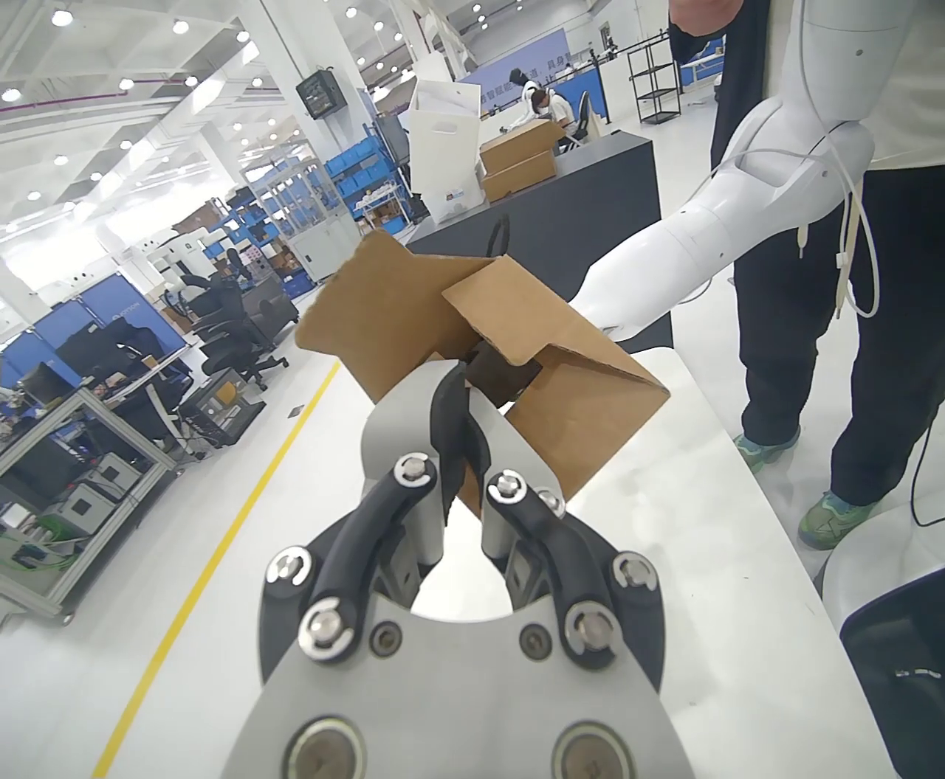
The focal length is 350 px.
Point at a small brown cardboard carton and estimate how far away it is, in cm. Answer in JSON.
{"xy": [536, 136], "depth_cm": 94.8}
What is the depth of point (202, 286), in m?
3.683
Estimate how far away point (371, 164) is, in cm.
634.7
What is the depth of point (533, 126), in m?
0.951
